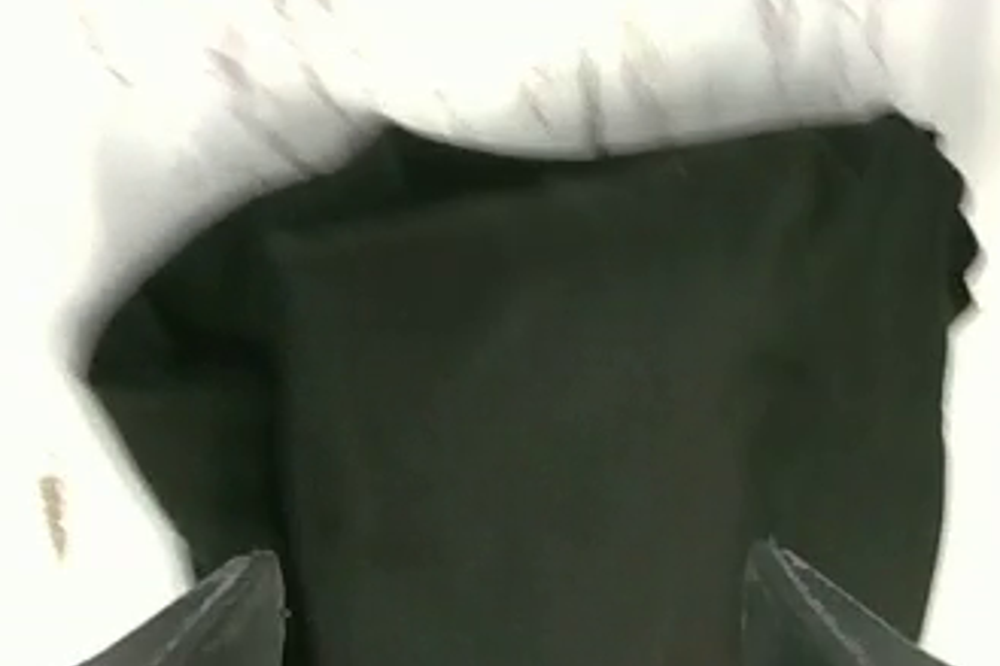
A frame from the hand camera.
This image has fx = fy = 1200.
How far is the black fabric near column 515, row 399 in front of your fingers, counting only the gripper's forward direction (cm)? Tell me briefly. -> It's 6.9 cm.
